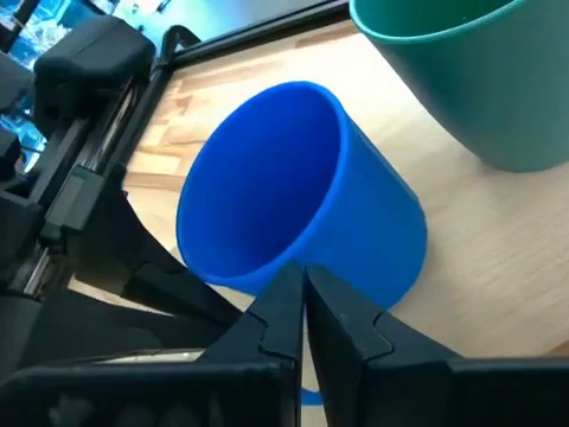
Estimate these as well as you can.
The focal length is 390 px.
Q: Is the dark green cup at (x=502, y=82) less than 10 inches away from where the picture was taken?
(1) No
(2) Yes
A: (2)
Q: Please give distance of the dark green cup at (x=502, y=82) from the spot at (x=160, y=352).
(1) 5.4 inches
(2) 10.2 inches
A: (1)
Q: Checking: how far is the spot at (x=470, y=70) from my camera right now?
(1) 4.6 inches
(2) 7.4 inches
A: (1)
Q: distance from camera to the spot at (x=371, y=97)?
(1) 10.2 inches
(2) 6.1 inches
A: (1)
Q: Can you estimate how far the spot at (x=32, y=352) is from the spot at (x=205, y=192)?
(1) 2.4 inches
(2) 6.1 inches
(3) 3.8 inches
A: (3)
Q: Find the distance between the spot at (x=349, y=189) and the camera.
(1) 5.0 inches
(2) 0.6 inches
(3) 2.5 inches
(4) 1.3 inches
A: (1)
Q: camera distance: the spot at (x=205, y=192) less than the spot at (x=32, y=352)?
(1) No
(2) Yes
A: (1)
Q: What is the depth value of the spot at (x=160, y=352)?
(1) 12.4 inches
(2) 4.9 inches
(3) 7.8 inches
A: (2)
